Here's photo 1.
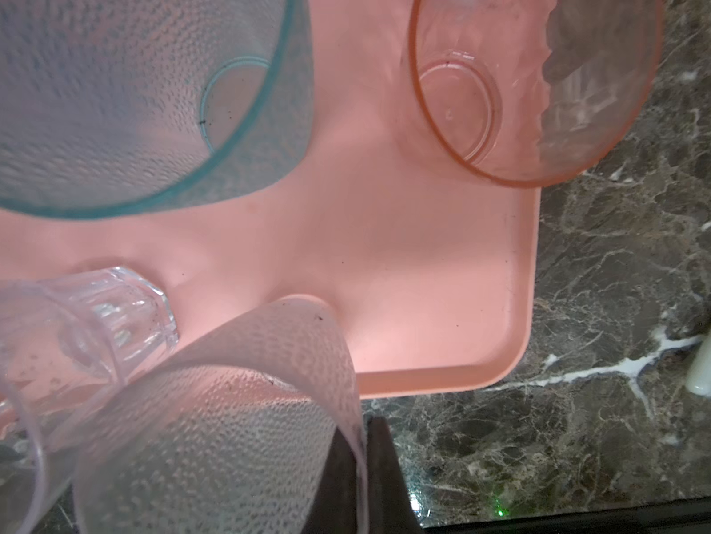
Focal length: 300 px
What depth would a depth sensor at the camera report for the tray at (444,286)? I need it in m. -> 0.176
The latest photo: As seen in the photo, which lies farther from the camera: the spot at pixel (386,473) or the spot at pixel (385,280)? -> spot at pixel (385,280)
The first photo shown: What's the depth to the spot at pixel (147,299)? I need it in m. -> 0.168
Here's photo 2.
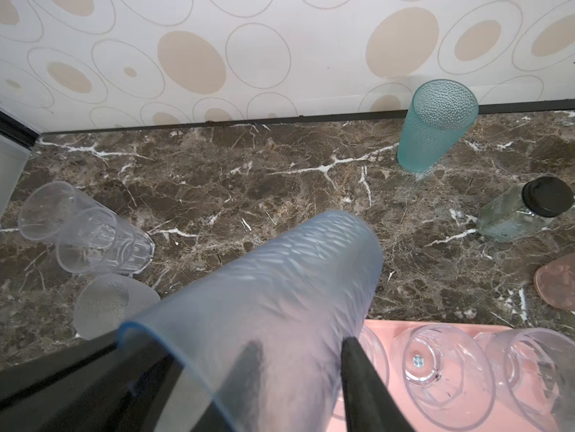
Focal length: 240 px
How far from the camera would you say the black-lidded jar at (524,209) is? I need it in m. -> 0.262
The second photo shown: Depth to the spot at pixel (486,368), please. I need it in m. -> 0.219
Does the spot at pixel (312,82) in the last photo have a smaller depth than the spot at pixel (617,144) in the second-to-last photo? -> no
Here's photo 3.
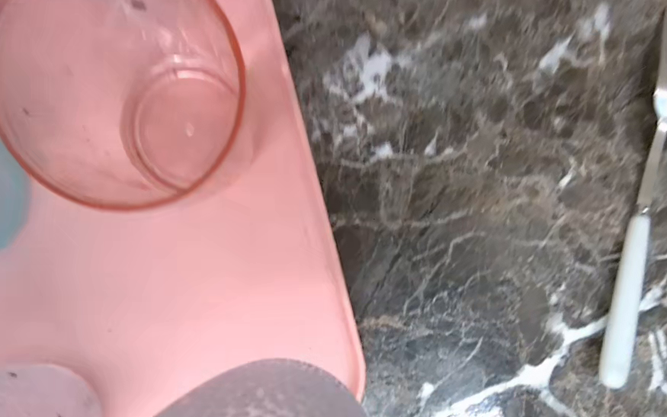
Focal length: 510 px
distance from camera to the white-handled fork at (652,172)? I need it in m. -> 0.241
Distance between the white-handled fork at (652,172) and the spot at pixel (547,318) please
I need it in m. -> 0.087
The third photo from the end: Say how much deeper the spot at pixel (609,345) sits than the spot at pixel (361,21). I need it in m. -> 0.046
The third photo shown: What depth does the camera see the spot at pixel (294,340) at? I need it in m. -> 0.243
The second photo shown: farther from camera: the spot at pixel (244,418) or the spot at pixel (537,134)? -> spot at pixel (537,134)
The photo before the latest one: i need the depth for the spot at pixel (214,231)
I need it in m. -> 0.411
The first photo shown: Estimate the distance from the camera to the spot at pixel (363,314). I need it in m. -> 0.177
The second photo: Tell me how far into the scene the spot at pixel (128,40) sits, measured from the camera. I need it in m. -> 0.380
